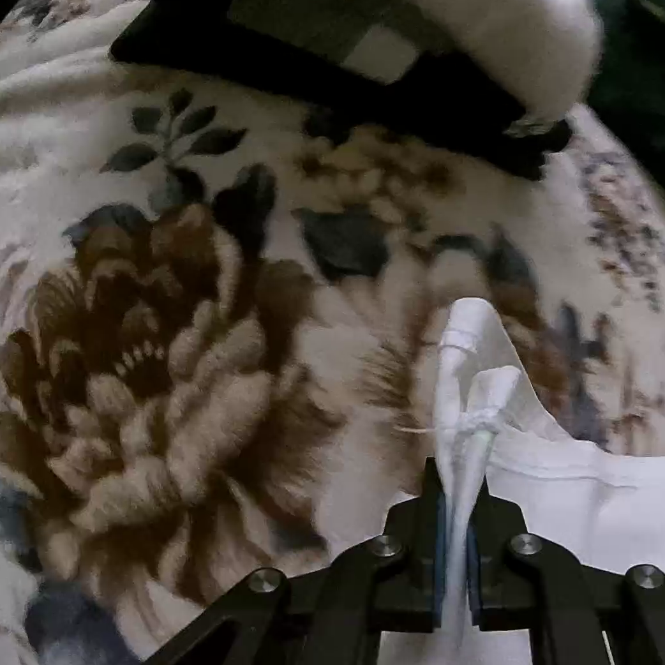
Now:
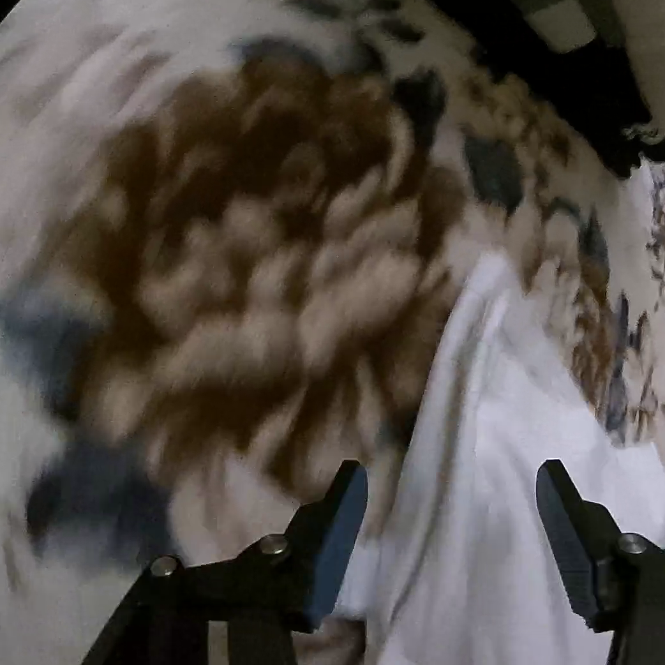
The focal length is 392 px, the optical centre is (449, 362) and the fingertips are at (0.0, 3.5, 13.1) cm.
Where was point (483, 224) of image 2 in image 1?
[341, 302]
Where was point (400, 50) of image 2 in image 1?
[218, 162]
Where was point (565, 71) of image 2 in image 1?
[410, 98]
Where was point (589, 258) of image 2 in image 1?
[503, 283]
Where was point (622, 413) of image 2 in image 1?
[598, 432]
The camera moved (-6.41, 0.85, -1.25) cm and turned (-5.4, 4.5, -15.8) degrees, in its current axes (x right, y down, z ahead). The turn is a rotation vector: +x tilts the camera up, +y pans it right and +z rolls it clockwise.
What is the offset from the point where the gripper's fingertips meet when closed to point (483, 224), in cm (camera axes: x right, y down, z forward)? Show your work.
Same point in image 1: (341, 302)
Lens distortion: small
Corrected for the turn = (341, 302) rotated by (5.4, -4.5, 15.8) degrees = (331, 229)
Shift in x = 331 − 483 = -152 px
Pixels from centre = 331 − 449 = -118 px
Depth = (focal length × move right − pixels from centre × move ahead) ÷ shift = (392 × (-6.41) − (-118) × (-1.25)) ÷ (-152) = (-2512.72 − 147.5) ÷ (-152) = -2660.22 ÷ (-152) = 17.5 cm
Right of the camera ≈ 1.6 cm
Down from the camera ≈ -6.5 cm
From the fingertips = (right, down, depth) − fingertips = (1.6, -6.5, 17.5) − (0.0, 3.5, 13.1) = (1.6, -10.0, 4.4) cm
Between the fingers? no
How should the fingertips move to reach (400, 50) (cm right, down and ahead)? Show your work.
Same point in image 1: (218, 162)
Lens distortion: too large to triangulate
Depth by eye ≈ 13.3 cm
Right of the camera ≈ -2.2 cm
Down from the camera ≈ -14.0 cm
From the fingertips = (right, down, depth) − fingertips = (-2.2, -14.0, 13.3) − (0.0, 3.5, 13.1) = (-2.2, -17.5, 0.2) cm
Between the fingers? no
